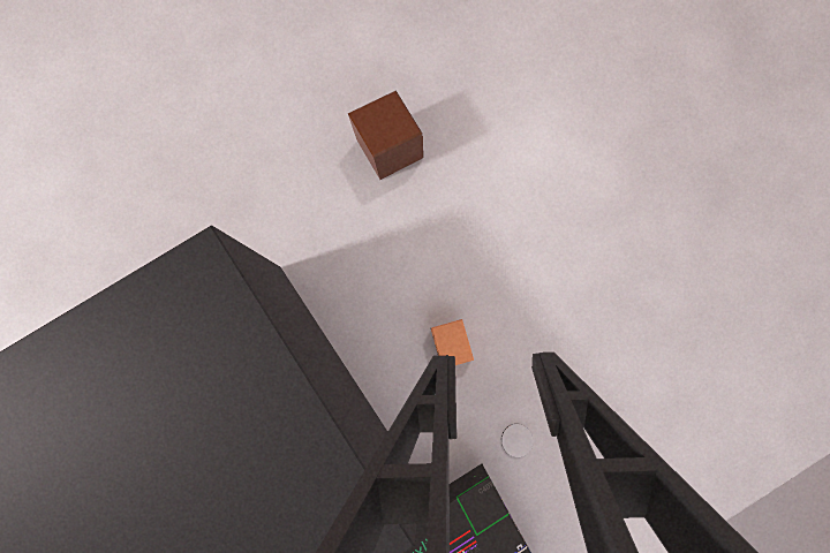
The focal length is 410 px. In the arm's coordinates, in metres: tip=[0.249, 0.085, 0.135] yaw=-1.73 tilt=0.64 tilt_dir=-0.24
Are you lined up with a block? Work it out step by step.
Block: pixel (452, 341)
Going straight down, the gripper lands at: (458, 359)
Offset right in the image ≈ -0.004 m
Offset up in the image ≈ 0.012 m
Image right, in the arm's axes = (cos(yaw), sin(yaw)) = (cos(-1.73), sin(-1.73)) = (-0.159, -0.987)
Image up, in the arm's axes = (-sin(yaw), cos(yaw)) = (0.987, -0.159)
Move = offset right * image right + offset up * image up = -0.004 * (-0.159, -0.987) + 0.012 * (0.987, -0.159) = (0.012, 0.002) m
Goal = tip + move = (0.249, 0.085) + (0.012, 0.002) = (0.261, 0.087) m
Distance to move = sqrt(0.012^2 + 0.002^2) = 0.012 m
Lined up (within 0.02 m)? 0.012 < 0.02, so yes
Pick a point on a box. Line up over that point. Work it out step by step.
Box: pixel (170, 419)
Going straight down, the gripper lands at: (458, 359)
Offset right in the image ≈ -0.132 m
Offset up in the image ≈ -0.022 m
Image right, in the arm's axes = (cos(yaw), sin(yaw)) = (cos(-1.73), sin(-1.73)) = (-0.159, -0.987)
Image up, in the arm's axes = (-sin(yaw), cos(yaw)) = (0.987, -0.159)
Move = offset right * image right + offset up * image up = -0.132 * (-0.159, -0.987) + (-0.022) * (0.987, -0.159) = (-0.001, 0.134) m
Goal = tip + move = (0.249, 0.085) + (-0.001, 0.134) = (0.248, 0.219) m
Distance to move = sqrt((-0.001)^2 + 0.134^2) = 0.134 m
Lined up to begin with (within 0.02 m)? 0.134 >= 0.02, so no
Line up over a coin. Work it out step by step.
Coin: pixel (517, 440)
Going straight down, the gripper lands at: (458, 359)
Offset right in the image ≈ 0.038 m
Offset up in the image ≈ -0.054 m
Image right, in the arm's axes = (cos(yaw), sin(yaw)) = (cos(-1.73), sin(-1.73)) = (-0.159, -0.987)
Image up, in the arm's axes = (-sin(yaw), cos(yaw)) = (0.987, -0.159)
Move = offset right * image right + offset up * image up = 0.038 * (-0.159, -0.987) + (-0.054) * (0.987, -0.159) = (-0.059, -0.029) m
Goal = tip + move = (0.249, 0.085) + (-0.059, -0.029) = (0.190, 0.056) m
Distance to move = sqrt((-0.059)^2 + (-0.029)^2) = 0.066 m
Lined up to begin with (within 0.02 m)? 0.066 >= 0.02, so no
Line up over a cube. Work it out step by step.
Cube: pixel (387, 134)
Going straight down, the gripper lands at: (458, 359)
Offset right in the image ≈ -0.044 m
Offset up in the image ≈ 0.148 m
Image right, in the arm's axes = (cos(yaw), sin(yaw)) = (cos(-1.73), sin(-1.73)) = (-0.159, -0.987)
Image up, in the arm's axes = (-sin(yaw), cos(yaw)) = (0.987, -0.159)
Move = offset right * image right + offset up * image up = -0.044 * (-0.159, -0.987) + 0.148 * (0.987, -0.159) = (0.153, 0.020) m
Goal = tip + move = (0.249, 0.085) + (0.153, 0.020) = (0.402, 0.105) m
Distance to move = sqrt(0.153^2 + 0.020^2) = 0.154 m
Lined up to begin with (within 0.02 m)? 0.154 >= 0.02, so no
